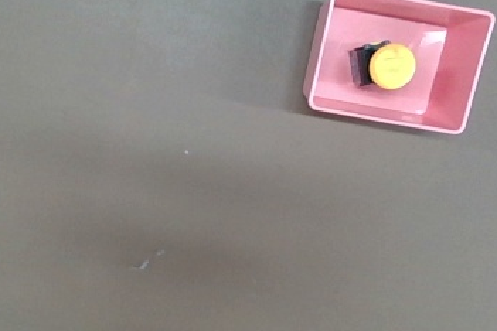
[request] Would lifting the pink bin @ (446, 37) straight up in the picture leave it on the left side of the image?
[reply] no
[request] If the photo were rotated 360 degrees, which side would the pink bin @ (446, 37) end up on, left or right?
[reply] right
